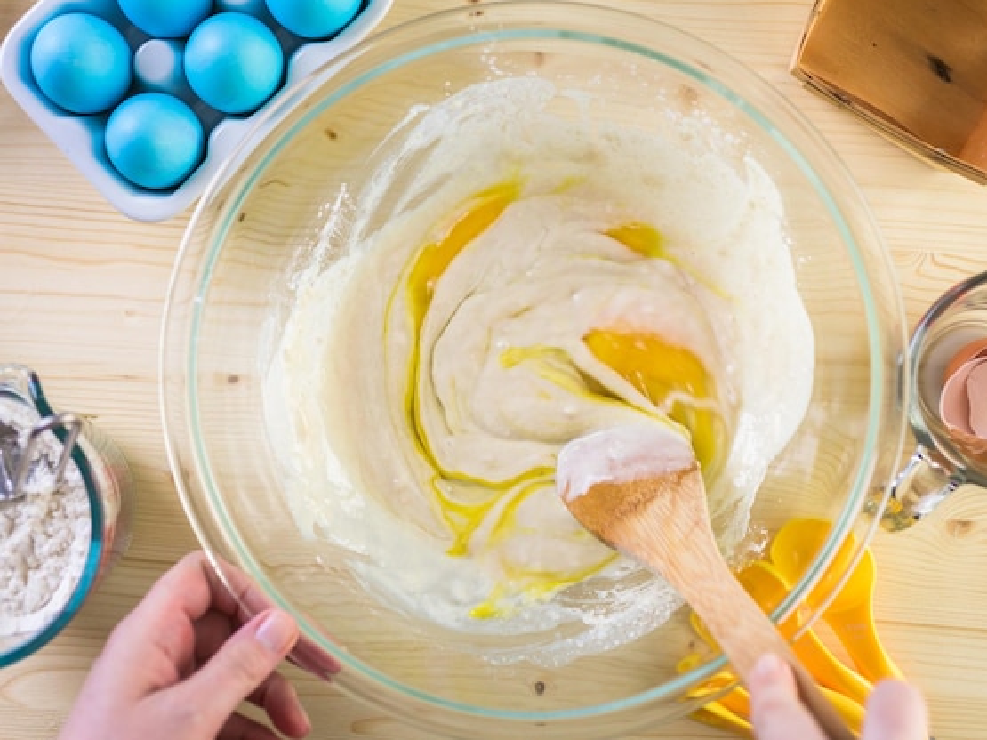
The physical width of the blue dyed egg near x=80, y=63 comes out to 4.4 centimeters.
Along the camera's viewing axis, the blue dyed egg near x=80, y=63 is 61.5 centimeters out.
